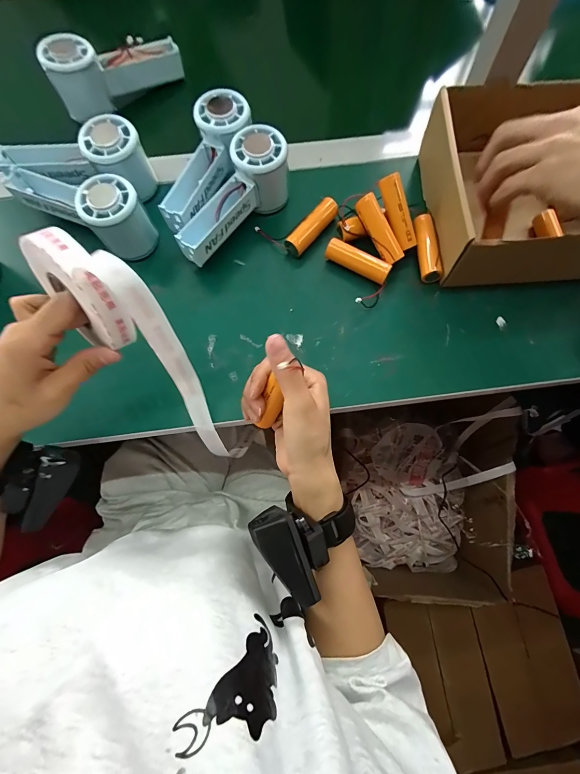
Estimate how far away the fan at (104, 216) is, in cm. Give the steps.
Edges: (74, 188), (158, 244)
Actual span ≈ 10.7 cm
Apparent span = √((158 − 74)² + (244 − 188)²) = 101 px
Focal length ≈ 330 px
Depth = focal length × actual span ÷ apparent span = 330 × 10.7 ÷ 101 = 35.0 cm
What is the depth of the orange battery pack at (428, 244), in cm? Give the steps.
Edges: (421, 213), (432, 283)
Actual span ≈ 7.7 cm
Apparent span = √((432 − 421)² + (283 − 213)²) = 71 px
Depth = focal length × actual span ÷ apparent span = 330 × 7.7 ÷ 71 = 35.8 cm
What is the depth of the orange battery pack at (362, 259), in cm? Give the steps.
Edges: (326, 246), (388, 276)
Actual span ≈ 7.4 cm
Apparent span = √((388 − 326)² + (276 − 246)²) = 69 px
Depth = focal length × actual span ÷ apparent span = 330 × 7.4 ÷ 69 = 35.4 cm
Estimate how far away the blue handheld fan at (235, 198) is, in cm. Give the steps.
Edges: (280, 132), (199, 267)
Actual span ≈ 16.9 cm
Apparent span = √((280 − 199)² + (267 − 132)²) = 157 px
Depth = focal length × actual span ÷ apparent span = 330 × 16.9 ÷ 157 = 35.5 cm
